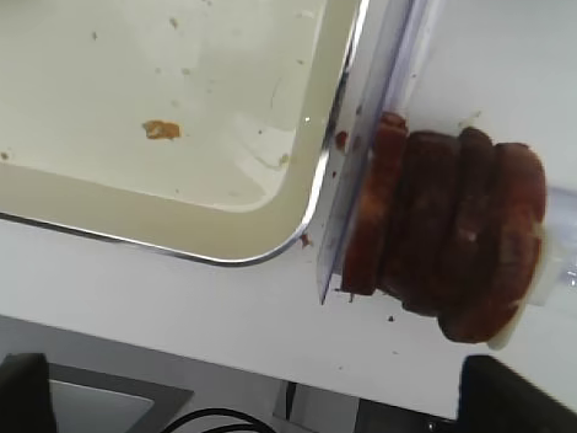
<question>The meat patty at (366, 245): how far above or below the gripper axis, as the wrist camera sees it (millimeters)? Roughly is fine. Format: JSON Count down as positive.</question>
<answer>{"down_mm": -14}</answer>
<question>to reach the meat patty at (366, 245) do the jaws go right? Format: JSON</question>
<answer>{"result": true}</answer>
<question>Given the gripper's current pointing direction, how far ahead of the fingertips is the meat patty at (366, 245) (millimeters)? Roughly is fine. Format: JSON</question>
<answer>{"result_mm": 48}</answer>
